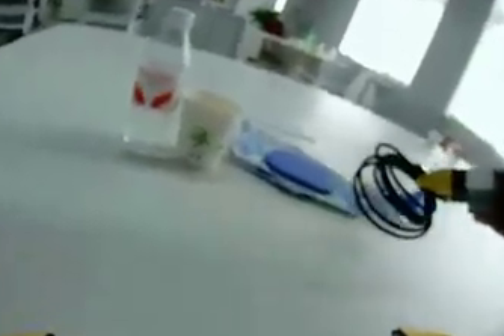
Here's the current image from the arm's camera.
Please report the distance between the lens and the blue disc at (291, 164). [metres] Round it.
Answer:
Maybe 0.45 metres.
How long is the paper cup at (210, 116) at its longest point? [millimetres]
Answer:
Probably 93 millimetres.
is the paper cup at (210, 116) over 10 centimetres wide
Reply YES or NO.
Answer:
NO
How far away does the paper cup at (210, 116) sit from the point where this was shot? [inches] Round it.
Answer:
That's 14 inches.
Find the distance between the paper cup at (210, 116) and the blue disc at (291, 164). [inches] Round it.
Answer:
That's roughly 6 inches.
